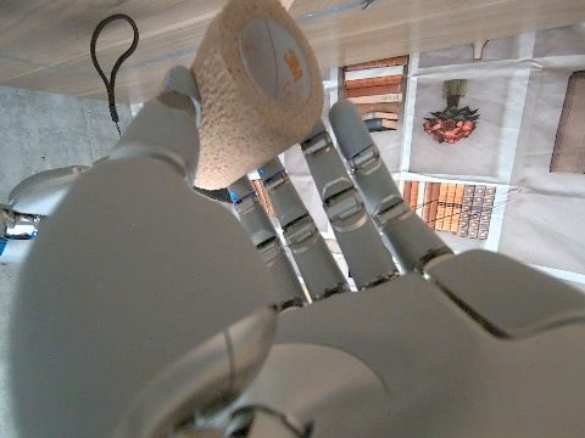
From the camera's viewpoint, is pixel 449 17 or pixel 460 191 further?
pixel 460 191

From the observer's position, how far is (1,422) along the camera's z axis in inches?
24.51

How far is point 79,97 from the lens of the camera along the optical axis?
2.522 feet

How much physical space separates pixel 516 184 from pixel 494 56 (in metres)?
0.230

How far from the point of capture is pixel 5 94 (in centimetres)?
62.4

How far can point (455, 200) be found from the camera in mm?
603

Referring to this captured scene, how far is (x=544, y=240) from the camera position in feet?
1.803

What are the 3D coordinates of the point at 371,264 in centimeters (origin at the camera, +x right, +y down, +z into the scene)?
(3.0, 1.6, 10.5)

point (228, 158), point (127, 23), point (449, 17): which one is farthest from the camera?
point (449, 17)

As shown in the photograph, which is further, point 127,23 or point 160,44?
point 160,44

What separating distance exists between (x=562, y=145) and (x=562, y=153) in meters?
0.014

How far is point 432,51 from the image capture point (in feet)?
1.866

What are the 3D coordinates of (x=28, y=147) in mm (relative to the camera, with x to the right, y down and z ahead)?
(-657, -162, 664)

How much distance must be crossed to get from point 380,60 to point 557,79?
31.2 cm

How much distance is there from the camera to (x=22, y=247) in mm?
243

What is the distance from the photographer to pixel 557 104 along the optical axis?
0.505m

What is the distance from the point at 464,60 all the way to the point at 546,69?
0.131m

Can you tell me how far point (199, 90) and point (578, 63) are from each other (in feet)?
2.239

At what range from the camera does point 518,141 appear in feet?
1.767

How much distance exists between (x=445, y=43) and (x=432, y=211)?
0.308 meters

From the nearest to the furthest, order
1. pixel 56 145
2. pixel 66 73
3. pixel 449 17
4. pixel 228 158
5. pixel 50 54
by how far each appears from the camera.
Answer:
1. pixel 228 158
2. pixel 449 17
3. pixel 50 54
4. pixel 66 73
5. pixel 56 145

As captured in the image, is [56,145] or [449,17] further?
[56,145]

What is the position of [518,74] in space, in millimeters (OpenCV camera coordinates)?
(419, -245, 520)
